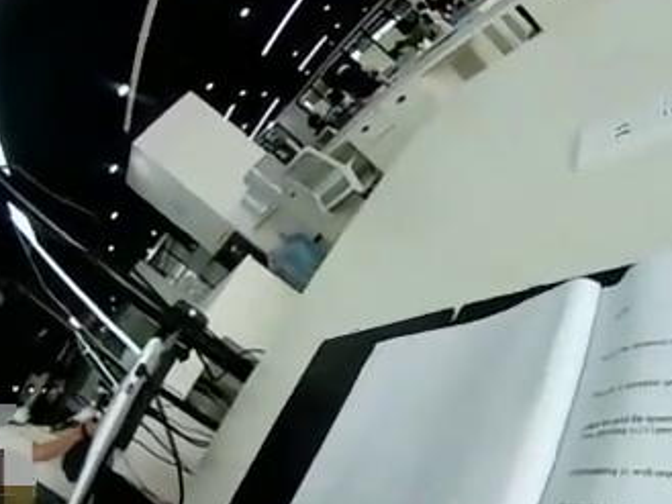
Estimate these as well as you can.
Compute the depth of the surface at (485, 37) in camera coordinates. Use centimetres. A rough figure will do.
269

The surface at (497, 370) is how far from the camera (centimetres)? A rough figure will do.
18

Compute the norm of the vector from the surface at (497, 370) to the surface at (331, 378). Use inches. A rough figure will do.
7

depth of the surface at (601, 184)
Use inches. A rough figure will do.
9

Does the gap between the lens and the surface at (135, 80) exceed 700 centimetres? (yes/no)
no

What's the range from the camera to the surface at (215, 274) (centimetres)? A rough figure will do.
489

